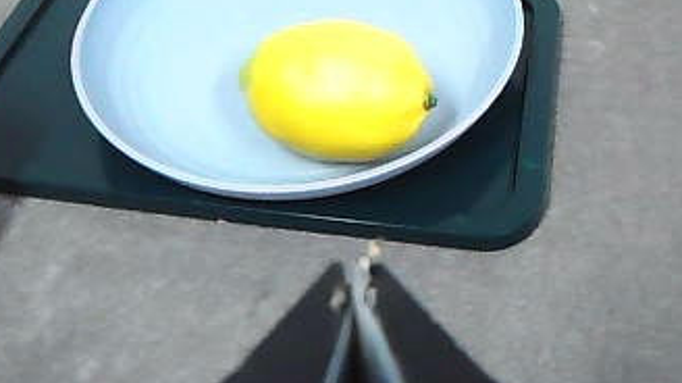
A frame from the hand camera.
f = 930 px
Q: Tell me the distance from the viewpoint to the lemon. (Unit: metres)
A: Approximately 0.348 metres
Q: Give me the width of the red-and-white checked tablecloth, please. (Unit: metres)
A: There isn't a red-and-white checked tablecloth in this view.
